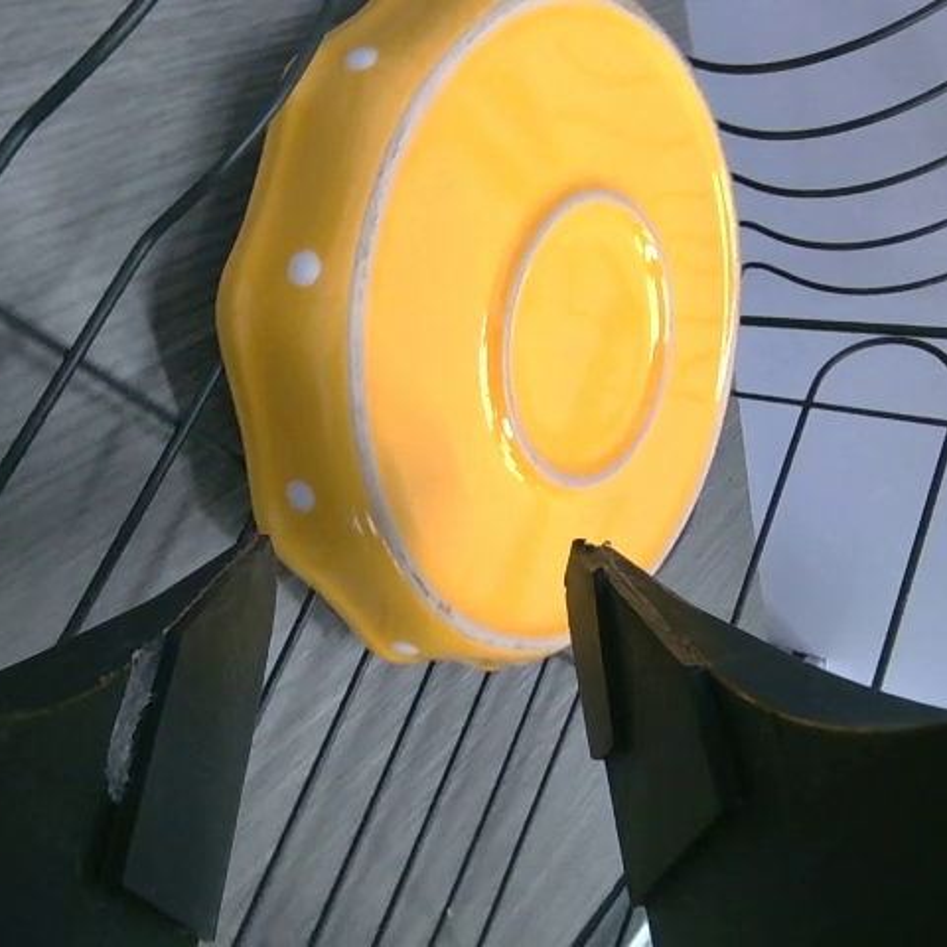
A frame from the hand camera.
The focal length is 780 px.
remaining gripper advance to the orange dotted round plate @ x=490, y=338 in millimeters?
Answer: 52
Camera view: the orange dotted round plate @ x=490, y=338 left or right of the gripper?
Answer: right
